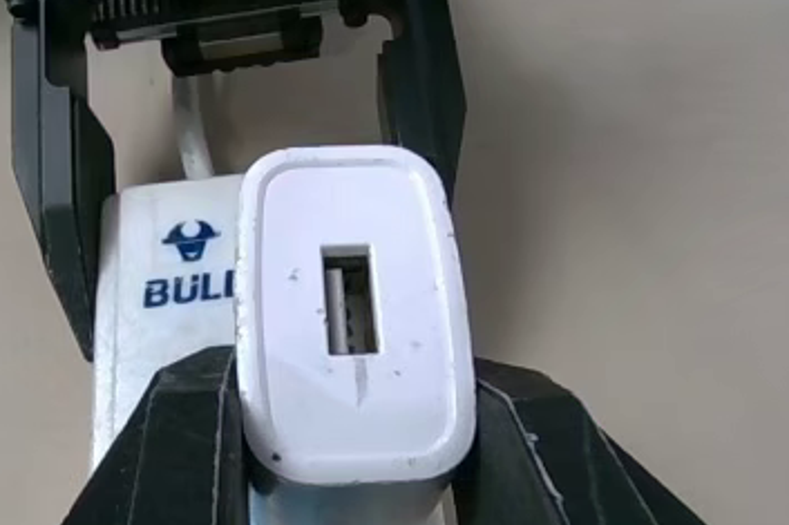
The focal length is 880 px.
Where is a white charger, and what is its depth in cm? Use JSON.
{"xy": [352, 307], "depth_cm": 9.3}
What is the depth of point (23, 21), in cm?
17.3
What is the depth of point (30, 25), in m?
0.172
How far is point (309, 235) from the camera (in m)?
0.091
